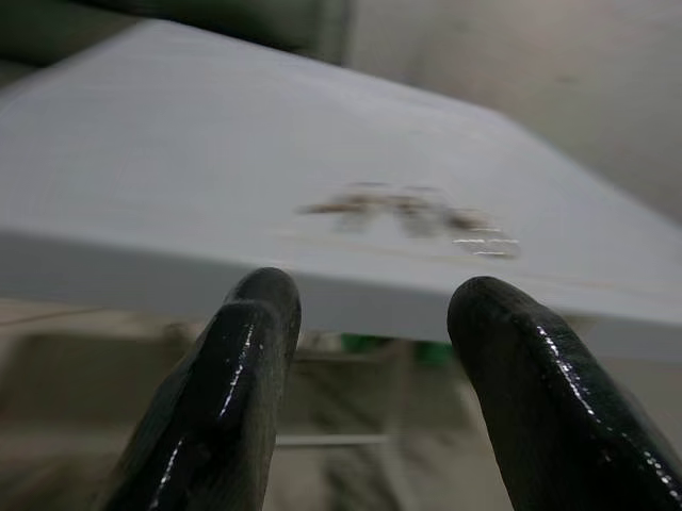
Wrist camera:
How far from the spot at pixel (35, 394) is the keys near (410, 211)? About 36.3 in
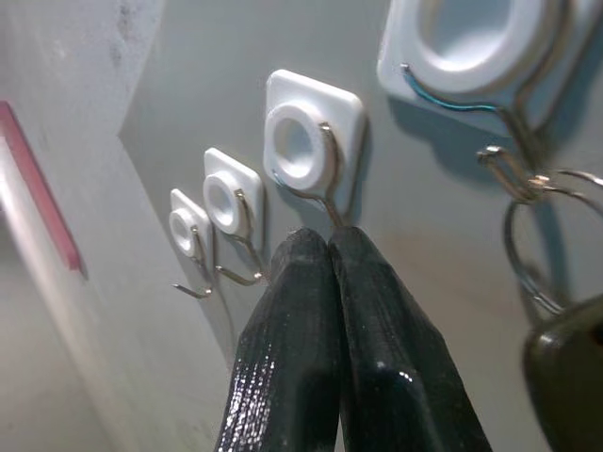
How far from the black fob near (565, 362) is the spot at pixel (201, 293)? About 8.7 in
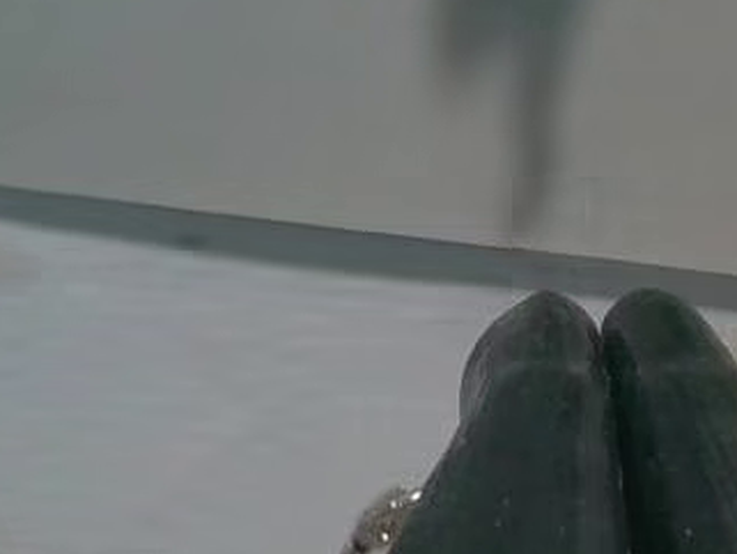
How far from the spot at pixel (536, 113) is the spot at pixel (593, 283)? About 1.5 in
